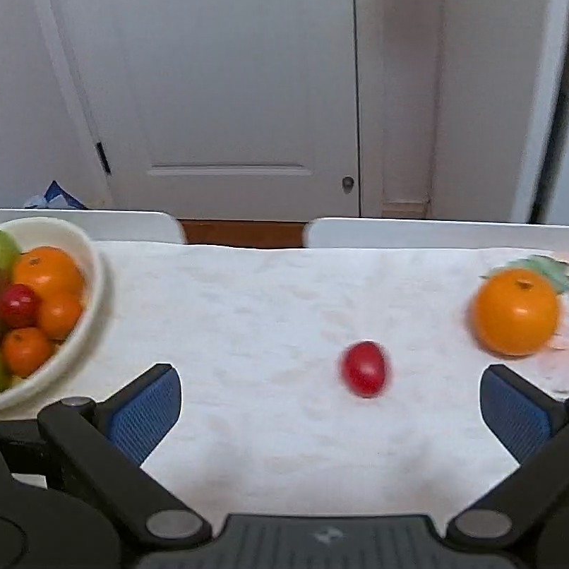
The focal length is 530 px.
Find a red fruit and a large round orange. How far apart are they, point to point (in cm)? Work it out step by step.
Red fruit: pixel (364, 362), depth ≈ 31.7 cm
Large round orange: pixel (514, 314), depth ≈ 31.6 cm
Offset in the image plane ≈ 9.9 cm
Depth offset = 31.7 - 31.6 = 0.1 cm
Distance = √(offset in the image plane² + depth offset²) = √(9.9² + 0.1²) = 9.9 cm
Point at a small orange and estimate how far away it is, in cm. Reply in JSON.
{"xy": [27, 349], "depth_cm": 32.0}
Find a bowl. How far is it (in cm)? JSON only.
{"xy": [31, 231], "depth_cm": 41.6}
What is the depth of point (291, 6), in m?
1.108
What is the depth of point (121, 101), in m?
1.323
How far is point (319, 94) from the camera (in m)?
1.265
